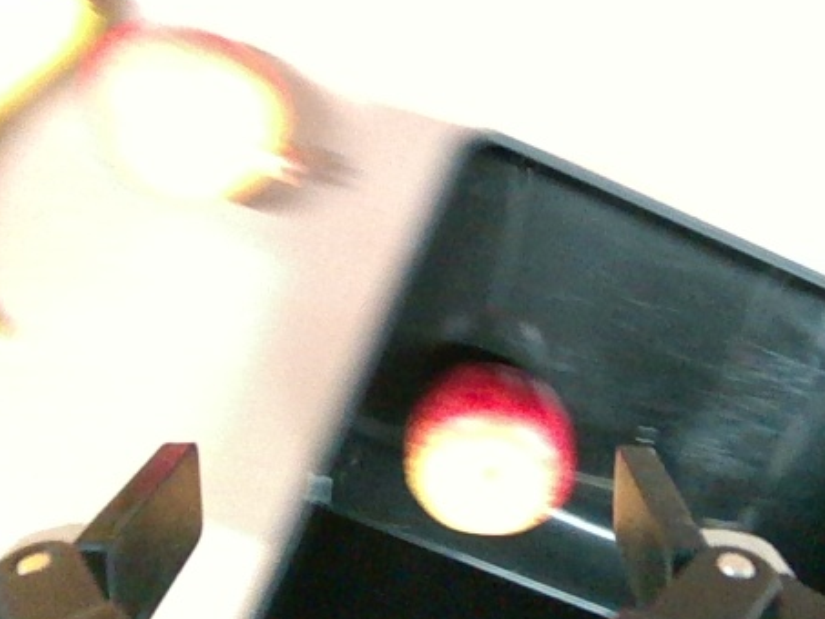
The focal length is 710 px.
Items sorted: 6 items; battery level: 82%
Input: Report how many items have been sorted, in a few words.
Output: 6 items sorted.
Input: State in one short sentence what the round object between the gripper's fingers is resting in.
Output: The round object is in a black tray.
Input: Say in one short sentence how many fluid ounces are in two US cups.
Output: Two US cups are 16 US fluid ounces.
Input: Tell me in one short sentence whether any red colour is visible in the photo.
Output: Yes, there is red visible in the photo.
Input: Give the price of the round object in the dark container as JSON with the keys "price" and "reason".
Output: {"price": null, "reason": "The photo can't show what it cost."}
Input: Of the apple at (488, 448) and the box at (738, 339), which do my fingertips lie closer to?
Output: the apple
